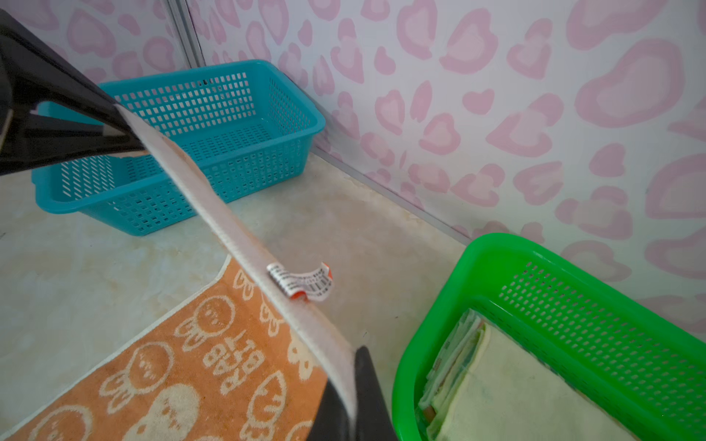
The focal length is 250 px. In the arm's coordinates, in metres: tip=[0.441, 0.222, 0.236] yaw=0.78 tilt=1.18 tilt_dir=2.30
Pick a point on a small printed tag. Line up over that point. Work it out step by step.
Small printed tag: pixel (312, 283)
Spot straight below the gripper: (323, 417)
Offset right in the picture ~ -0.016 m
Offset up in the picture ~ 0.027 m
Picture right, in the arm's axes = (cos(yaw), sin(yaw)) = (cos(0.78), sin(0.78)) = (0.711, 0.703)
Picture up, in the arm's axes = (-sin(yaw), cos(yaw)) = (-0.703, 0.711)
Move = offset right * picture right + offset up * picture up = -0.016 * (0.711, 0.703) + 0.027 * (-0.703, 0.711) = (-0.030, 0.008) m
New position = tip + move = (0.441, 0.222) + (-0.030, 0.008) = (0.411, 0.230) m
Distance to move = sqrt((-0.030)**2 + 0.008**2) = 0.031 m
Lined up before moving (within 0.02 m)? 0.031 >= 0.02, so no
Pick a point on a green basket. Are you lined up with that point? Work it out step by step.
Green basket: pixel (619, 352)
Spot straight below the gripper: (323, 417)
Offset right in the picture ~ 0.331 m
Offset up in the picture ~ 0.051 m
Picture right, in the arm's axes = (cos(yaw), sin(yaw)) = (cos(0.78), sin(0.78)) = (0.711, 0.703)
Picture up, in the arm's axes = (-sin(yaw), cos(yaw)) = (-0.703, 0.711)
Move = offset right * picture right + offset up * picture up = 0.331 * (0.711, 0.703) + 0.051 * (-0.703, 0.711) = (0.199, 0.269) m
New position = tip + move = (0.441, 0.222) + (0.199, 0.269) = (0.640, 0.491) m
Distance to move = sqrt(0.199**2 + 0.269**2) = 0.335 m
Lined up (within 0.02 m)? 0.335 >= 0.02, so no
